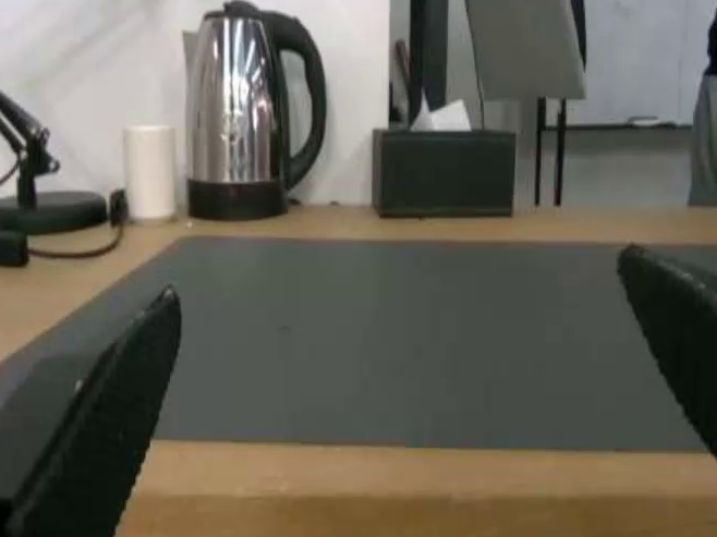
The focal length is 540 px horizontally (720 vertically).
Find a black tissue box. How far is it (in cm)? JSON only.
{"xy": [430, 173], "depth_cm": 76.6}
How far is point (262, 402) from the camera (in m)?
0.281
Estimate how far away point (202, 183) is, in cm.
74.8
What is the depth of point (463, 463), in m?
0.231
